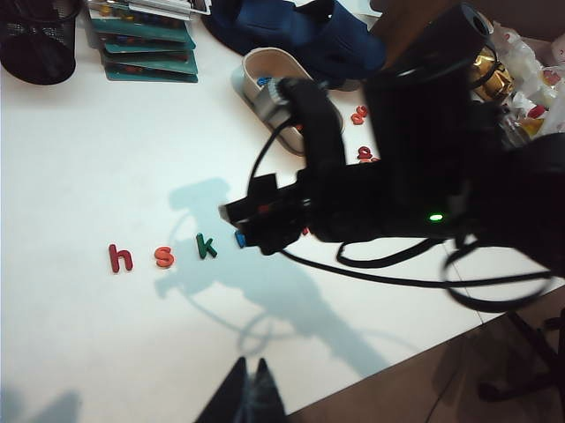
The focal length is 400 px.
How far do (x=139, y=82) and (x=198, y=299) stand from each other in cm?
32.2

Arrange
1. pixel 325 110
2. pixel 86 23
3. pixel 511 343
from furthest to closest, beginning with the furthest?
pixel 511 343 > pixel 86 23 > pixel 325 110

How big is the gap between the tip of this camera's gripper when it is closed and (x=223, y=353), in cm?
37.8

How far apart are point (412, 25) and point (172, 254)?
1.898 feet

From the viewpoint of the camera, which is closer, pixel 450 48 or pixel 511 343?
pixel 450 48

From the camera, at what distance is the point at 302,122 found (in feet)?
0.979

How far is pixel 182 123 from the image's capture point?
568mm

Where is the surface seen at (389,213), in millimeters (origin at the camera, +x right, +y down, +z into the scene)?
(65, 1, 260)

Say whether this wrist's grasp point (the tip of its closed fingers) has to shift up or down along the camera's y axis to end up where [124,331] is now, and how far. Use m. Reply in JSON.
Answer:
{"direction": "down", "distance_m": 0.085}

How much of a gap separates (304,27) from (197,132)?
280 mm

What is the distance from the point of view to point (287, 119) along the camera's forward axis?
31.4 centimetres

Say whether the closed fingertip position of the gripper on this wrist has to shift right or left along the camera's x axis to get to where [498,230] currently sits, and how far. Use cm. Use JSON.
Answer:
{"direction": "right", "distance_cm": 12.2}

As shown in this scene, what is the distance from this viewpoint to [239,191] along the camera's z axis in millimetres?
557

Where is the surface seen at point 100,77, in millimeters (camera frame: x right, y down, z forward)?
(-256, -182, 543)

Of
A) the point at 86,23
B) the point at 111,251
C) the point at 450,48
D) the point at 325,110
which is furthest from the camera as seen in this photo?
the point at 450,48

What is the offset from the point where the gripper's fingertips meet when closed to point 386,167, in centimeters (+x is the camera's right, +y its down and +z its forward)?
(6.8, -6.5, 14.8)

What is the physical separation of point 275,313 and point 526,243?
33.9 centimetres

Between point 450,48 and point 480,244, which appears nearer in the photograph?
point 480,244

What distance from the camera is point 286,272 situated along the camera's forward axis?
530 millimetres

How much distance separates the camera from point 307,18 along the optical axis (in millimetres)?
698

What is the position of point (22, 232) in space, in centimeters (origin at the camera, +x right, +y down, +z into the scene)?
(-27.6, 2.0, 41.6)

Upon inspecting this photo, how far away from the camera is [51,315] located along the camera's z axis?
1.291 feet

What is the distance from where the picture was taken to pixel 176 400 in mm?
406

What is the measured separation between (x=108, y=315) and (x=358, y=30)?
1.957 feet

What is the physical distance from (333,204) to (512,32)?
100.1 cm

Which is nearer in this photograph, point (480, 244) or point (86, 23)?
point (480, 244)

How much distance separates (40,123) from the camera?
477 mm
